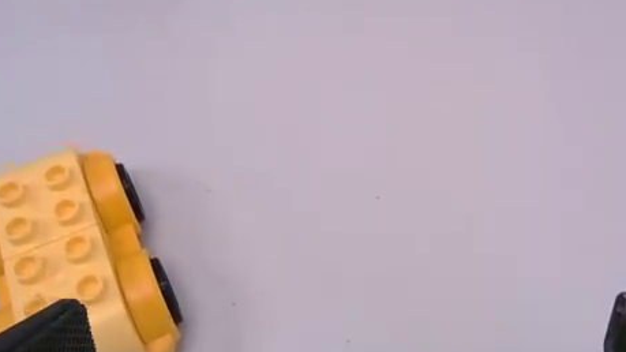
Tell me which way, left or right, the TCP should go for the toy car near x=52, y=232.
left
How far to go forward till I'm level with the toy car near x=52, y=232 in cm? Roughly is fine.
8
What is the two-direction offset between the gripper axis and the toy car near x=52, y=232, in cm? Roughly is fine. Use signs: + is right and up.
(-10, -4)
